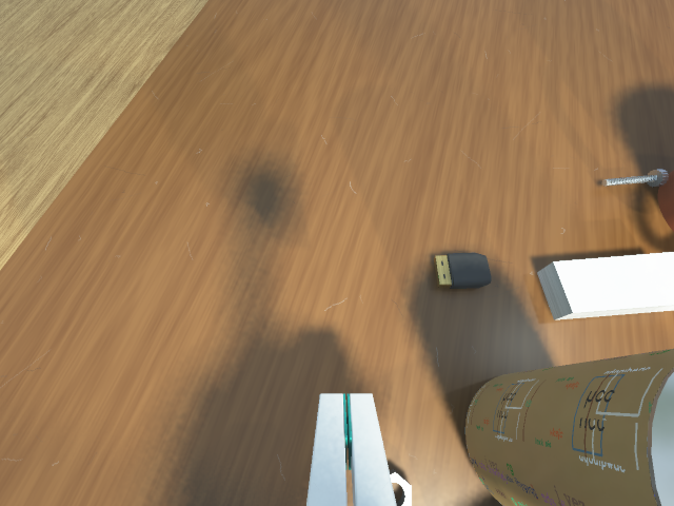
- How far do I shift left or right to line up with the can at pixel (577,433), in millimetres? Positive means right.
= +61
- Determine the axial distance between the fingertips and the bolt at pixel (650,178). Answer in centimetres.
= 12.7
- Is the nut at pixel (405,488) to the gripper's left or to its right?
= right
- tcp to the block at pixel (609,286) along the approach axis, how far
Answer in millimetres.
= 67
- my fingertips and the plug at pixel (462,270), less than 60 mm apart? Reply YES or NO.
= NO.
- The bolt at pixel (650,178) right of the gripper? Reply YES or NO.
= YES.
